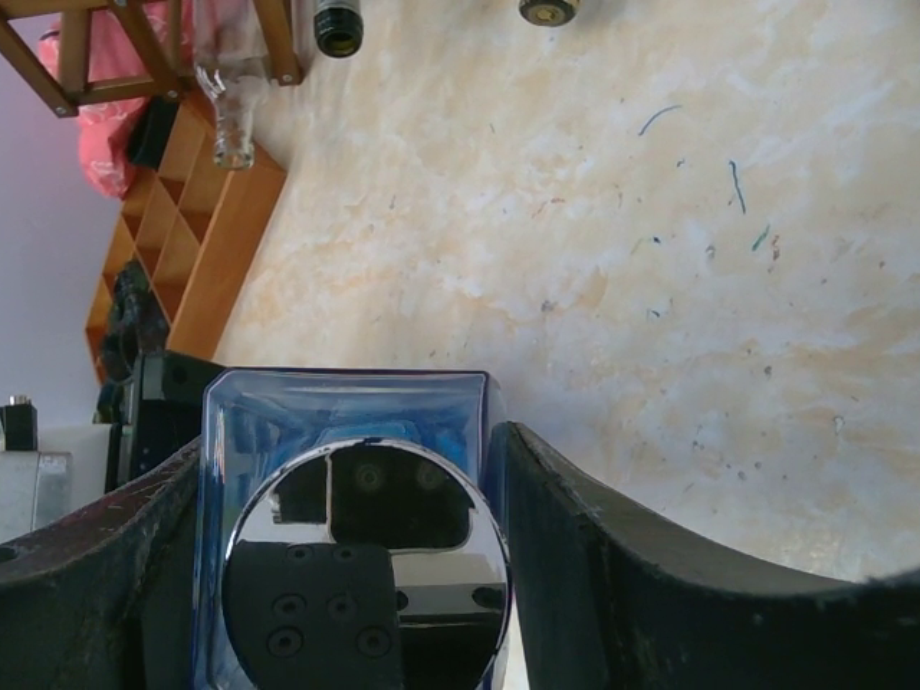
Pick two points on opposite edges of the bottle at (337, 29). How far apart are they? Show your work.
Actual size ≈ 2.7 cm
Opposite edges: (315, 29), (362, 29)
Size in pixels = 362 − 315 = 47 px
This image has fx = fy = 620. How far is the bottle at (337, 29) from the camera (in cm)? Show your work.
Distance = focal length × actual size ÷ size in pixels = 620 × 2.7 ÷ 47 = 35.6 cm
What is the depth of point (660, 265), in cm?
28.2
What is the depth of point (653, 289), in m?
0.284
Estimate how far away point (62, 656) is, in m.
0.066
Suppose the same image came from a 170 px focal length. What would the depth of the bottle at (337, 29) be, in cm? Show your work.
Distance = focal length × actual size ÷ size in pixels = 170 × 2.7 ÷ 47 = 9.8 cm
